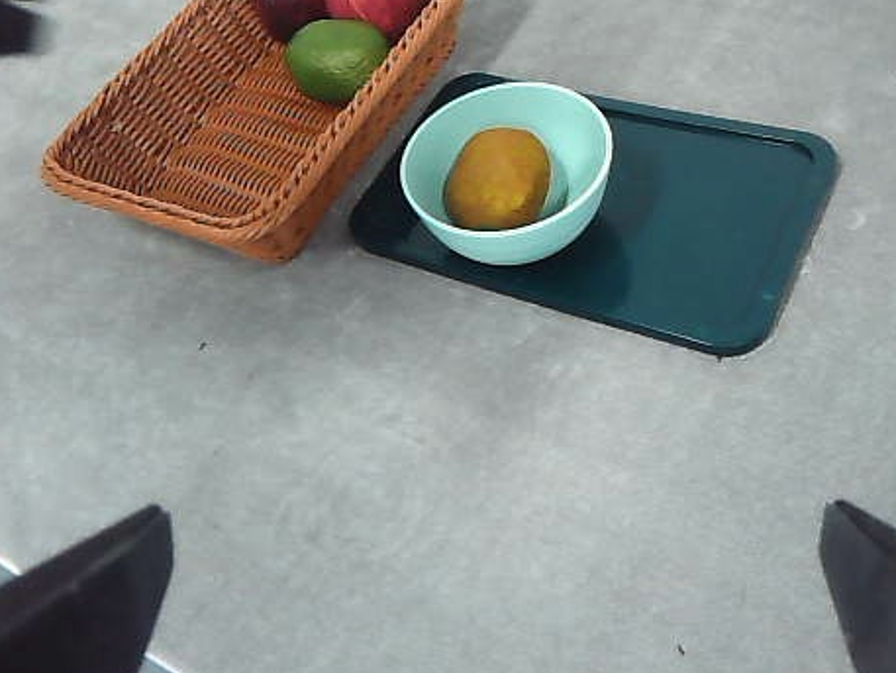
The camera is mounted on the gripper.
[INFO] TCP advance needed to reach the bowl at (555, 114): 42.2 cm
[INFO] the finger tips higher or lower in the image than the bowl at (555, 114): lower
